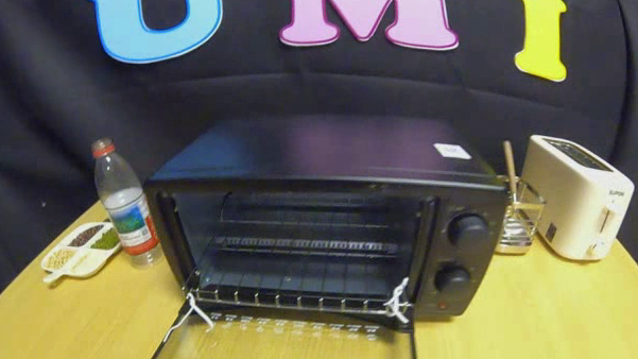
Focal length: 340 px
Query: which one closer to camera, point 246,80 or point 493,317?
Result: point 493,317
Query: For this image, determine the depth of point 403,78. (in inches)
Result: 26.4 inches
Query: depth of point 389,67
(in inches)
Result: 26.1 inches
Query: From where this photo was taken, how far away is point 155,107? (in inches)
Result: 27.9 inches
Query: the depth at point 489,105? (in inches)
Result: 26.6 inches
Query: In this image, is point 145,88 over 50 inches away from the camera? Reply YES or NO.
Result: NO
